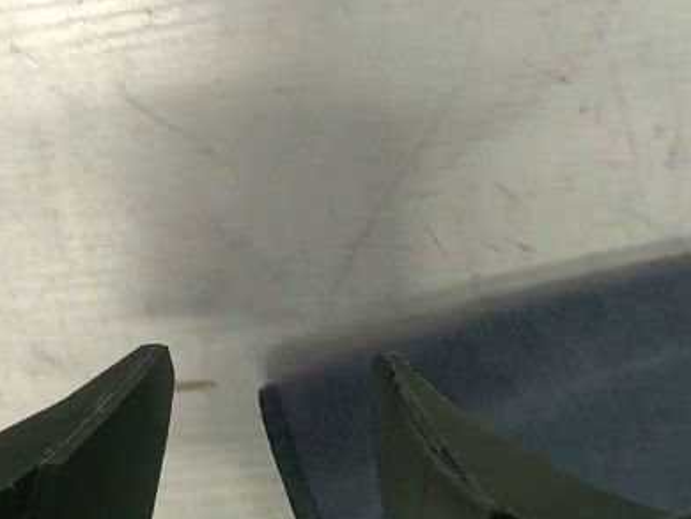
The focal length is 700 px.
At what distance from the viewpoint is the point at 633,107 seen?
161 millimetres

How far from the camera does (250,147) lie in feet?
0.51

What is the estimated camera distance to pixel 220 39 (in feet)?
0.48

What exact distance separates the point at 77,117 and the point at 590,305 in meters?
0.13

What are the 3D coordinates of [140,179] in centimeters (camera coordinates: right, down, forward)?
(-4.6, -1.8, 15.5)

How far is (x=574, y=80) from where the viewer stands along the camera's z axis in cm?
15.7

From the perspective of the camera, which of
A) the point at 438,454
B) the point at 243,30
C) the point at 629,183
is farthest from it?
the point at 629,183

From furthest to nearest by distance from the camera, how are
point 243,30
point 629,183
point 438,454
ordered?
point 629,183 > point 243,30 > point 438,454

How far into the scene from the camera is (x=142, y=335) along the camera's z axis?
17.1cm

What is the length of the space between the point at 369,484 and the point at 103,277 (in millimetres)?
91

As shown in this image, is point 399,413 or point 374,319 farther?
point 374,319

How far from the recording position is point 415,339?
0.18 metres

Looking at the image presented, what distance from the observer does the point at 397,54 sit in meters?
0.15

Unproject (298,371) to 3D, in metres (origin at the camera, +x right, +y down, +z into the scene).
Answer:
(-0.012, 0.029, 0.179)

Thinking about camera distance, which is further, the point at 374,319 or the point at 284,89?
the point at 374,319

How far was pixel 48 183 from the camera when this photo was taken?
0.503 feet

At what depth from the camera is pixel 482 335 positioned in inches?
7.07

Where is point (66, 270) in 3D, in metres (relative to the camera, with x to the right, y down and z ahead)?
(-0.067, 0.003, 0.162)

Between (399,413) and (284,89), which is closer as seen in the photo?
(399,413)

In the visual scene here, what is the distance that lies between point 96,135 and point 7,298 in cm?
4.7

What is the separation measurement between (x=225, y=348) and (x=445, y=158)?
2.78 inches

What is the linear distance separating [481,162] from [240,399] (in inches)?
3.34

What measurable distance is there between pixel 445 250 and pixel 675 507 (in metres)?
0.11
